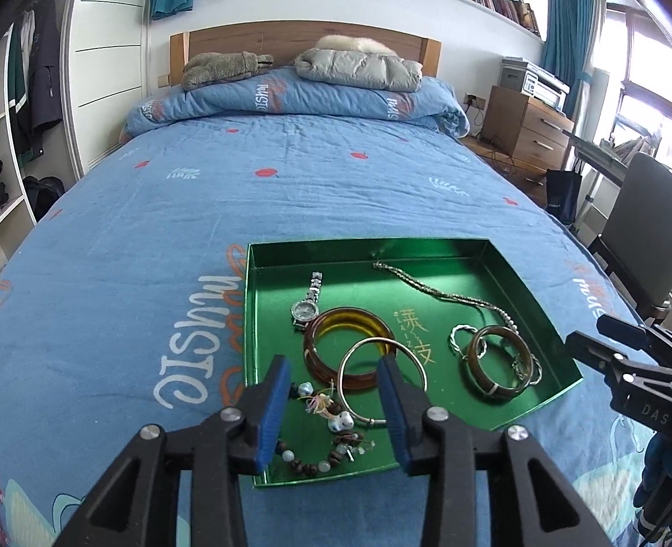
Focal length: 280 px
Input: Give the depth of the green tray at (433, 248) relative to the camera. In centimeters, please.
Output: It's roughly 32.2 cm from the lens.
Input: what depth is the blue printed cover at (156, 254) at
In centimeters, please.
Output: 29.8 cm or so.
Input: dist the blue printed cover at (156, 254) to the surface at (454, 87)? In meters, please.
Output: Straight line: 1.886 m.
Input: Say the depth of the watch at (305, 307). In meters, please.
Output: Maybe 0.246 m.
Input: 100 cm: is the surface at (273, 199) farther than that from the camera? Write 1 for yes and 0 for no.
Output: 0
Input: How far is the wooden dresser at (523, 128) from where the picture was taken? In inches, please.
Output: It's about 47.1 in away.
